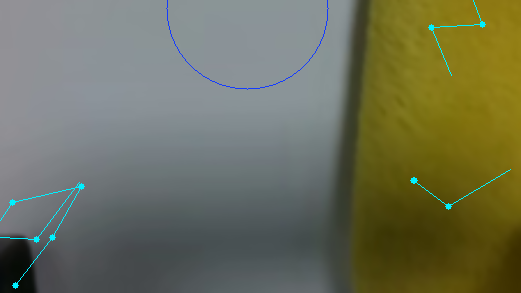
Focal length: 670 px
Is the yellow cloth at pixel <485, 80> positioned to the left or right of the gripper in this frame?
Right

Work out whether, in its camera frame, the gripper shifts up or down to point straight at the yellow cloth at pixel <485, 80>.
Up

